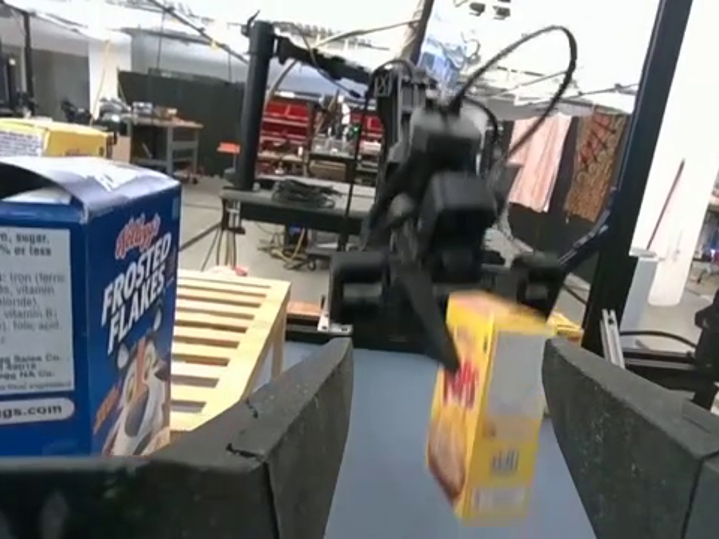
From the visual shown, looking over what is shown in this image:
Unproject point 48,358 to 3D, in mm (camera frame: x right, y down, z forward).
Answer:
(-76, 22, 125)

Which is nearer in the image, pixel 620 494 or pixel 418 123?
pixel 620 494

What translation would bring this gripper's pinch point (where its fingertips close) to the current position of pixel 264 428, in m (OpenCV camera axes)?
(-0.033, 0.001, -0.042)

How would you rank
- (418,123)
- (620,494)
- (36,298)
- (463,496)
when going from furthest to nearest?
(418,123), (463,496), (36,298), (620,494)

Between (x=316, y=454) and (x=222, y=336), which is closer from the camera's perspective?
(x=316, y=454)

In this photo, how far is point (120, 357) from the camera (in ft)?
0.487

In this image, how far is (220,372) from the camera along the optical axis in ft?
0.986

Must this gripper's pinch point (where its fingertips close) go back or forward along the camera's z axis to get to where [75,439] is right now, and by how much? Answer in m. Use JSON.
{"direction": "forward", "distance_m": 0.026}

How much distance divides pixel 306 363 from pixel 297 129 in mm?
5232

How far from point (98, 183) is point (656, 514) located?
0.144 meters

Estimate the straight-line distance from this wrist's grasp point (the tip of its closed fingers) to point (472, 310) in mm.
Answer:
196

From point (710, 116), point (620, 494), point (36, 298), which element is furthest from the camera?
point (710, 116)

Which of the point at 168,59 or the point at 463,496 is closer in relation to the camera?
the point at 463,496

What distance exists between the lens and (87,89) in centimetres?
509.2

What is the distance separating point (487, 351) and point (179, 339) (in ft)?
0.683

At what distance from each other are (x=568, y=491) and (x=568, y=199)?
16.479 ft

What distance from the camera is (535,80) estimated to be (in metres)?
4.953

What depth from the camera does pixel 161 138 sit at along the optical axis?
538.3 centimetres

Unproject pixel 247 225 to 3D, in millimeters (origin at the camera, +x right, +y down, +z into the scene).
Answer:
(-273, -109, 1236)

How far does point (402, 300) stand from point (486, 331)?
0.090 m

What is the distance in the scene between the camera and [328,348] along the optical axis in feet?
0.330

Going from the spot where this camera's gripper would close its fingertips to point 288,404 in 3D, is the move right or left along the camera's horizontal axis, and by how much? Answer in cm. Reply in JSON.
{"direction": "left", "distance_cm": 3.1}

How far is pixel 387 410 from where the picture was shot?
0.590 meters

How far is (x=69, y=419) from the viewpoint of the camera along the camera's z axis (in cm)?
13.1

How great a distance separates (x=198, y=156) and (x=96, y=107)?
40.82 inches

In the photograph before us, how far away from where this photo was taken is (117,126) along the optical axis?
5.229 metres

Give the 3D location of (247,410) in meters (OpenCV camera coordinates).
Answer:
(-0.016, 0.021, 0.072)
